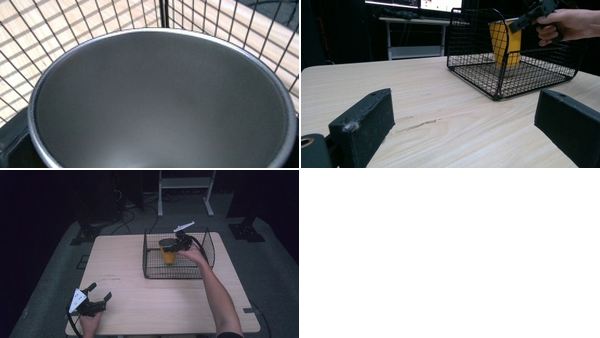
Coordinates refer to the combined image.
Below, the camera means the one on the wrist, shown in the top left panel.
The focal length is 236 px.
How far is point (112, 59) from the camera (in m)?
0.099
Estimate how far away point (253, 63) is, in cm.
8.3
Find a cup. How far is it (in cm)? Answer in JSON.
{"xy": [158, 112], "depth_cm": 12.5}
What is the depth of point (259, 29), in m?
0.275
